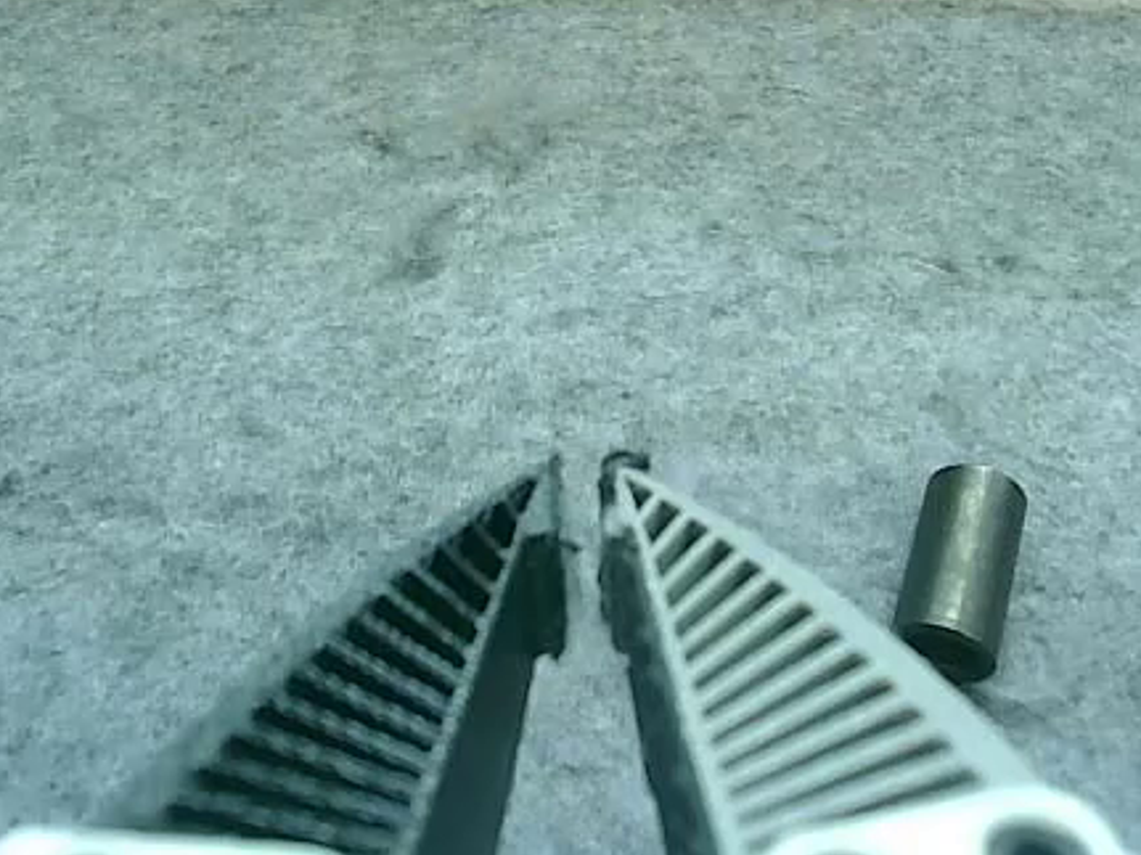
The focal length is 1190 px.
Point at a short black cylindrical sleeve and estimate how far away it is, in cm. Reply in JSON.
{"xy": [964, 573], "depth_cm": 20.0}
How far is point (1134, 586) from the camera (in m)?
0.213
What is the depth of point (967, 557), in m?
0.202
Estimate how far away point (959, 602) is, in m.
0.196
